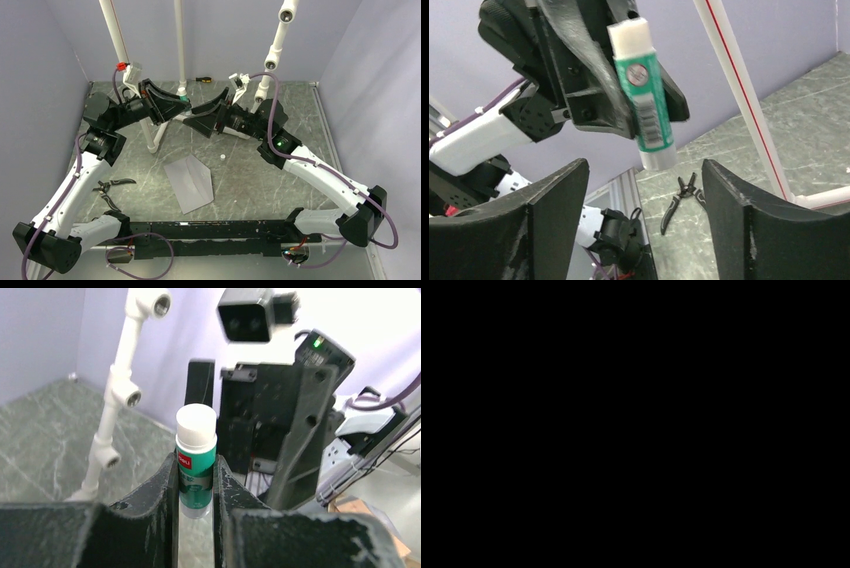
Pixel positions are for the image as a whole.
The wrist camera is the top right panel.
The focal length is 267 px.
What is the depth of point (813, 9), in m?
0.70
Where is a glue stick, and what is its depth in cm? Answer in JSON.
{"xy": [646, 96], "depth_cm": 12.4}
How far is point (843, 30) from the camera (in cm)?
72.9
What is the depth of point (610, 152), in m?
0.80
